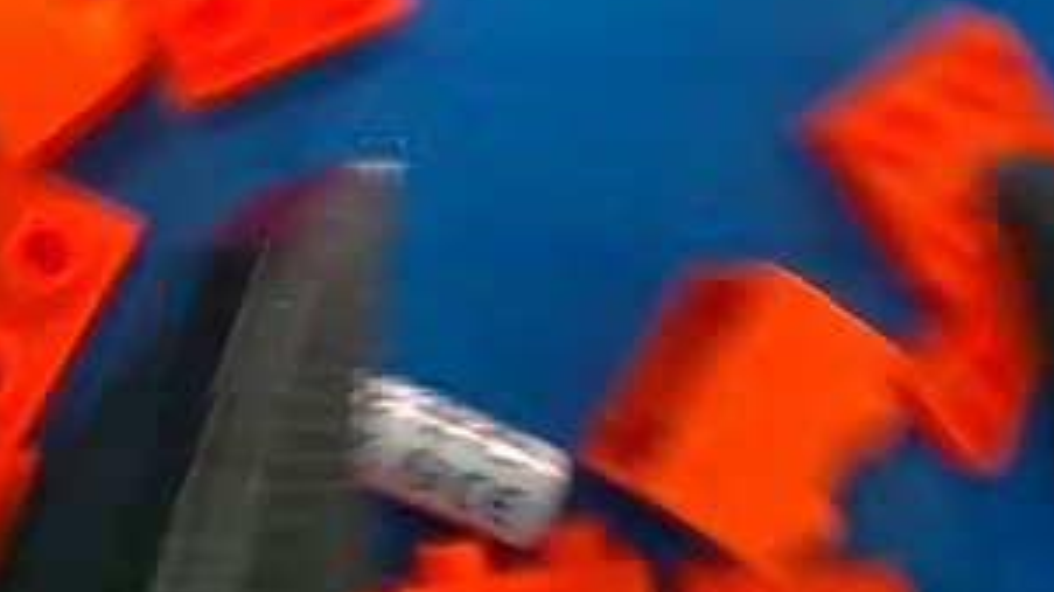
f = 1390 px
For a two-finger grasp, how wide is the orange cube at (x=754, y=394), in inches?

about 1.1 in

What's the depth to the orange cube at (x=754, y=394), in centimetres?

about 15.2 cm

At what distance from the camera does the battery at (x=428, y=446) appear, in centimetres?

about 15.6 cm

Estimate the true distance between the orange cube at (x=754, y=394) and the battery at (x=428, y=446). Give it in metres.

about 0.037 m

